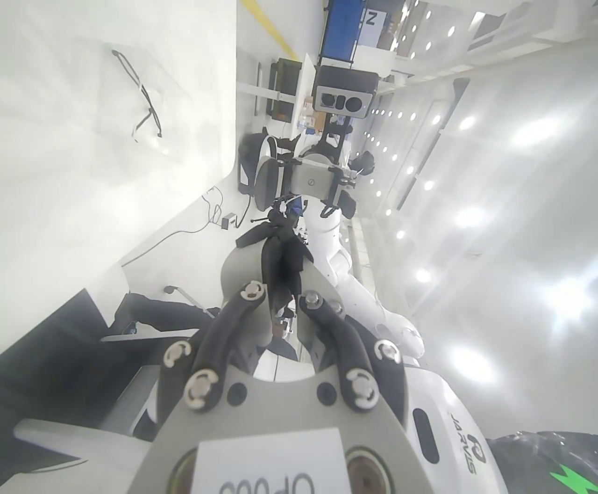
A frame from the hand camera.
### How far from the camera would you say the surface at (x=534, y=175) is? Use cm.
327.3 cm

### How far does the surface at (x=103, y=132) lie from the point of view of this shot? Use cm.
23.2 cm

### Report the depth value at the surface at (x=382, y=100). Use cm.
593.9 cm

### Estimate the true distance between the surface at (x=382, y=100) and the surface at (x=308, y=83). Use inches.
217.6 in

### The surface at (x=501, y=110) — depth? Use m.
3.805 m

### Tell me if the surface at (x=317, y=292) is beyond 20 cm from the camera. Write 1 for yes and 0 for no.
0

